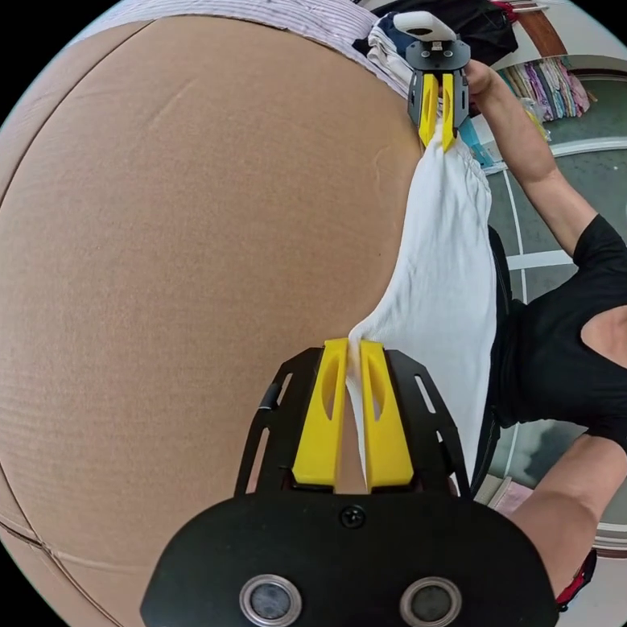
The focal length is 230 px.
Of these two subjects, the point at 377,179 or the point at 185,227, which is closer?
the point at 185,227

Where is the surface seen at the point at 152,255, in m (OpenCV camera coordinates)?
(-0.119, -0.045, 0.144)

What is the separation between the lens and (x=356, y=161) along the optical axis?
25.7cm

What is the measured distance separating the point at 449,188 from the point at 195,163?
14.99 inches

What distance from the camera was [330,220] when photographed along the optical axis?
0.23 metres

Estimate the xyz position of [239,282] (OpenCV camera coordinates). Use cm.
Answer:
(-5.9, -2.5, 17.8)

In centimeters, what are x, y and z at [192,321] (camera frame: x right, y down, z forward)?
(-9.0, 0.4, 15.8)

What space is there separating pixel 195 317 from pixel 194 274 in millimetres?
32

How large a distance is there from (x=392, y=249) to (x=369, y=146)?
0.16 meters

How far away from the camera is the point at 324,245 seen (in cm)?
22.2

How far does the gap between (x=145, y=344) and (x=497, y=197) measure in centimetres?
254.3

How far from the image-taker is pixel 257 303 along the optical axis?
7.26 inches

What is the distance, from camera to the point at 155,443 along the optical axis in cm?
13.2

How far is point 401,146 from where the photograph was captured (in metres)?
0.32

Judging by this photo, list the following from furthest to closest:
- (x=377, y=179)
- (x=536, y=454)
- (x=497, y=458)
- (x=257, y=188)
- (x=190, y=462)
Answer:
(x=497, y=458)
(x=536, y=454)
(x=377, y=179)
(x=257, y=188)
(x=190, y=462)

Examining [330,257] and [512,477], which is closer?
[330,257]

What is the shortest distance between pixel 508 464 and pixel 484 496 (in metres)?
0.49

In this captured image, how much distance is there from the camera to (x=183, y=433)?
0.14 m

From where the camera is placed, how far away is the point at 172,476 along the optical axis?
0.13 metres

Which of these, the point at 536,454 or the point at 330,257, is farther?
the point at 536,454

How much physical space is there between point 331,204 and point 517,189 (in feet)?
7.70

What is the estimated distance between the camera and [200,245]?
0.16 m

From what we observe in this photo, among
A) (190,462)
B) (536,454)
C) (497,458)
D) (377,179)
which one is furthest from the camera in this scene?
(497,458)
